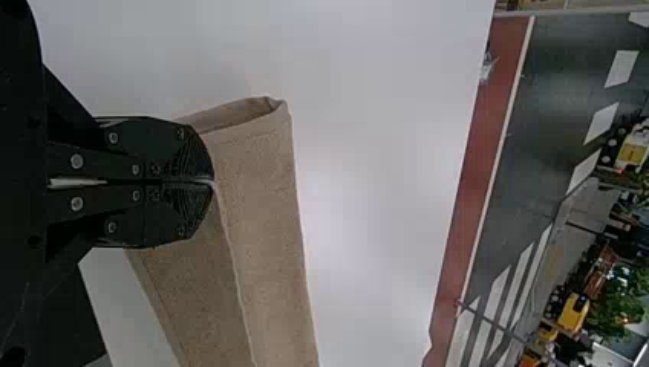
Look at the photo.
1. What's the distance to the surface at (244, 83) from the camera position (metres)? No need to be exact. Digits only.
0.29
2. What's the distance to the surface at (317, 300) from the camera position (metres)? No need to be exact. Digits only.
0.47
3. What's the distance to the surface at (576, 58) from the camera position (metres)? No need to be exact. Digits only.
3.70
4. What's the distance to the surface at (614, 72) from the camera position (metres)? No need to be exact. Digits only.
5.24
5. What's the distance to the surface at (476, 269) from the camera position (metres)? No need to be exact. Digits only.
3.66
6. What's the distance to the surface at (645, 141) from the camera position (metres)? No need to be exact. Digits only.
6.72
